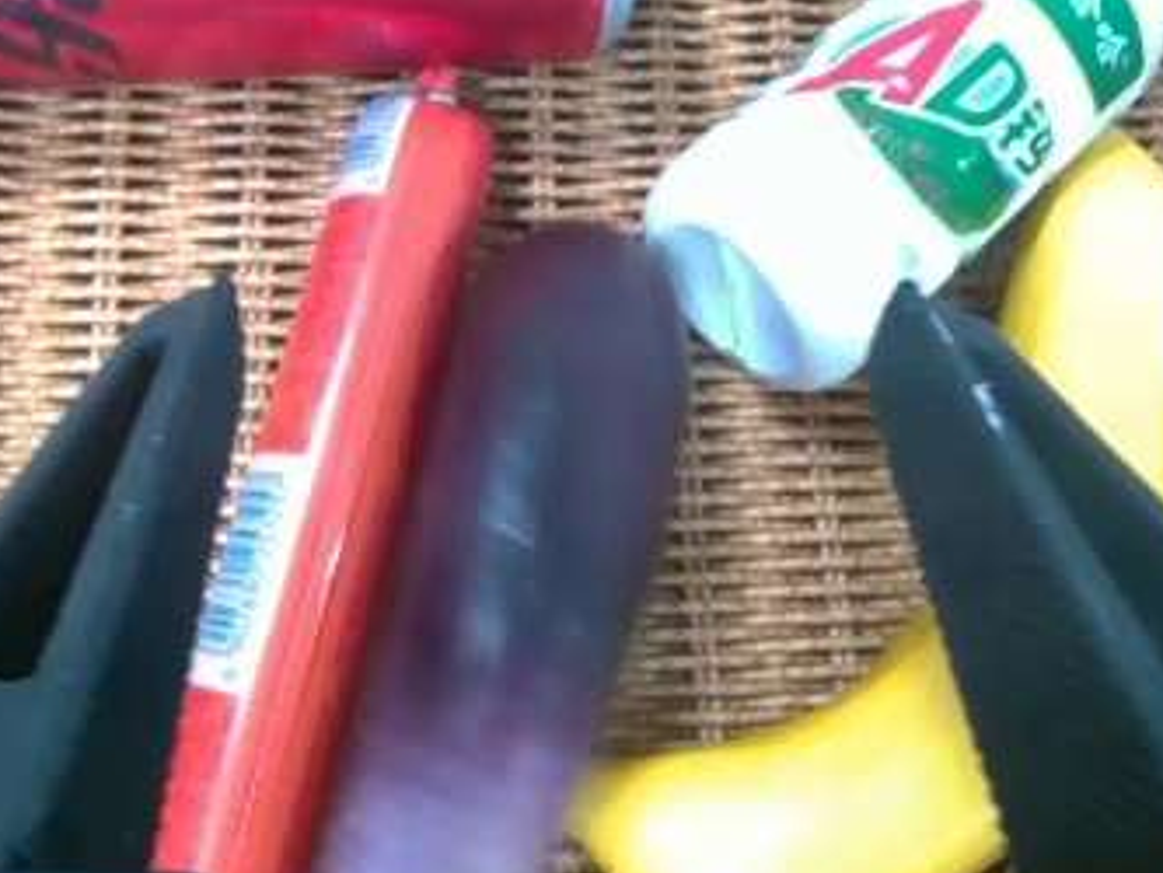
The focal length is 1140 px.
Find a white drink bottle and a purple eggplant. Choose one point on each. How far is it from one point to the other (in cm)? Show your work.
White drink bottle: at (864, 176), depth ≈ 18.9 cm
Purple eggplant: at (553, 441), depth ≈ 17.7 cm
Offset across the image ≈ 6.8 cm
Depth offset = 18.9 - 17.7 = 1.2 cm
Straight-line distance = sqrt(offset across the image^2 + depth offset^2) = sqrt(6.8^2 + 1.2^2) = 6.9 cm
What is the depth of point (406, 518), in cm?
19.0
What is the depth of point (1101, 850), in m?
0.084
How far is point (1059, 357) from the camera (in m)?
0.203
